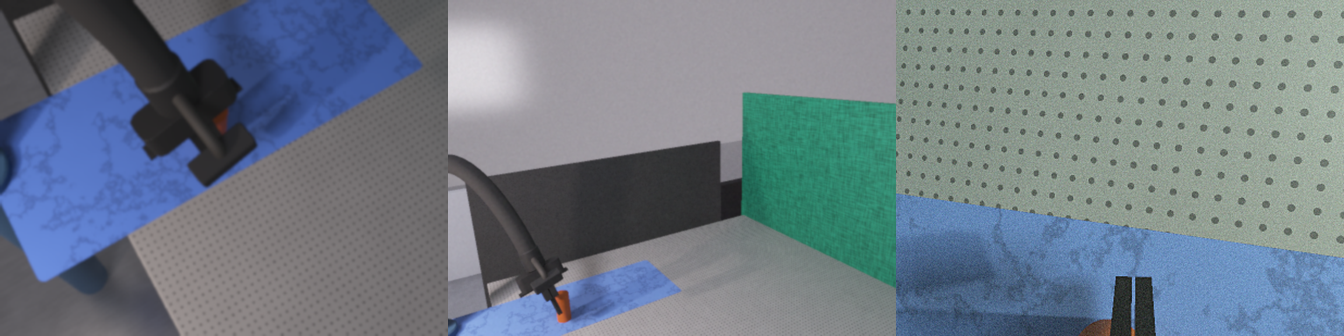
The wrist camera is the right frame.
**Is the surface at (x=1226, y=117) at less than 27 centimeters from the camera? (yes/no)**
Yes

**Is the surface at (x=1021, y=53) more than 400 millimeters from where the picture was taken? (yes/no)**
No

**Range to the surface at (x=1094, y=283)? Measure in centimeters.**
17.2 centimeters

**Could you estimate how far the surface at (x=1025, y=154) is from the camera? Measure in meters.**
0.184 meters

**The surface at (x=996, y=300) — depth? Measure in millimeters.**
188 millimeters

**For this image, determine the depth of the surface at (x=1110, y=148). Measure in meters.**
0.171 meters

